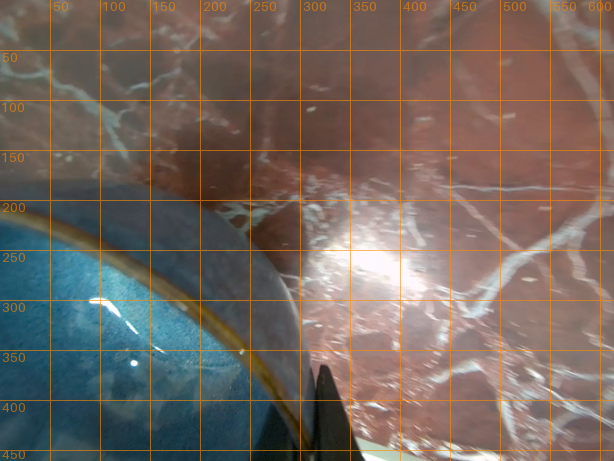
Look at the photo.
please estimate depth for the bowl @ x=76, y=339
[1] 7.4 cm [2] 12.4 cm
[2]
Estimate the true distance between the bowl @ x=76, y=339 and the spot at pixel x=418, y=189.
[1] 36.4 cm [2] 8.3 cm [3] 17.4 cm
[3]
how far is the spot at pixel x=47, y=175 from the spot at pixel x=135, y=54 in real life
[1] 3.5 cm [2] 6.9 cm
[2]
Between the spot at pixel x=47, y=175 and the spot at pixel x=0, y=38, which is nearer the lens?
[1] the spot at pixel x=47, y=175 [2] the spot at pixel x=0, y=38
[2]
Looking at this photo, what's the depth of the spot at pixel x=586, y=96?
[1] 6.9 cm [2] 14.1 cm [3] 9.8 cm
[3]
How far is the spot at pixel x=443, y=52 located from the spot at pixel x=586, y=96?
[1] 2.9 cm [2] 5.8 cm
[2]
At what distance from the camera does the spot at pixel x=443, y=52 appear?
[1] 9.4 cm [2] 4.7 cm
[1]
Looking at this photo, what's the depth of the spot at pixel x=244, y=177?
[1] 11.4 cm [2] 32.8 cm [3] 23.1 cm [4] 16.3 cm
[1]
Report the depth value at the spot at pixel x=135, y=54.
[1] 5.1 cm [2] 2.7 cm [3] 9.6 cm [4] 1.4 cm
[3]
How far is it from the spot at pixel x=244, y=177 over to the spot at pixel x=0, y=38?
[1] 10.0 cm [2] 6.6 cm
[1]
